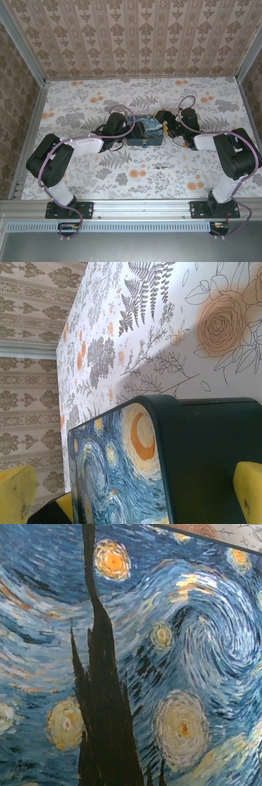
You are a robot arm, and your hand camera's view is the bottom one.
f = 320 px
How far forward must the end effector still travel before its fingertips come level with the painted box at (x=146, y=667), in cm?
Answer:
Roughly 1.0 cm
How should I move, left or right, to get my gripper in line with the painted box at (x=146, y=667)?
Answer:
Right
